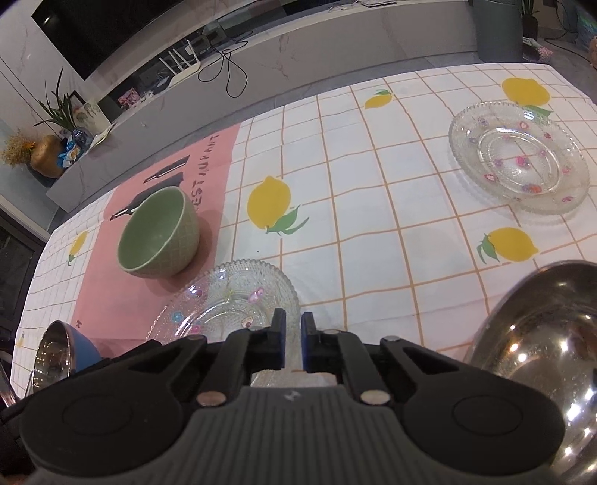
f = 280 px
Measured from the camera, the farther of pixel 291,16 and pixel 321,137 is pixel 291,16.
Subtracting the depth of pixel 455,280 from that of pixel 501,151 gives 1.1 inches.
The distance from pixel 443,263 to pixel 291,16 is 57.8 inches.
In the comparison between pixel 411,85 and pixel 472,239, the closer to the camera is pixel 472,239.
The real-world distance between pixel 455,280 and pixel 411,85 is approximately 10.0 inches.
The camera sees pixel 443,263 at a depth of 6.7 inches.
distance from pixel 321,137 to pixel 472,239 is roughly 7.4 inches
